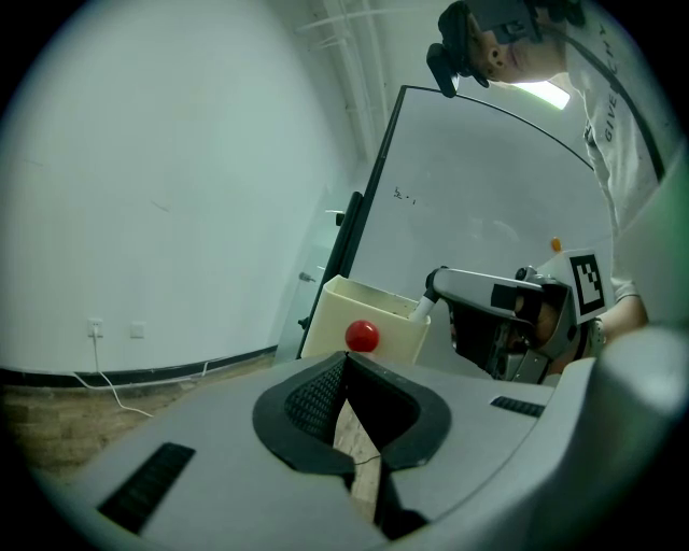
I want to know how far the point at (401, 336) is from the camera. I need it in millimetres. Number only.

145

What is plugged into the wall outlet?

A white cable

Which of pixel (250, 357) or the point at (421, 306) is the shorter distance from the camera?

point at (421, 306)

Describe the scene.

A wide fisheye view shows dark gripper jaws in front of a cream-coloured container and a round red object. On the right, a person wearing a head-mounted device and a light top has a hand in a device bearing a black-and-white square marker. A whiteboard stands behind, with a plain wall and wall outlets to the left.

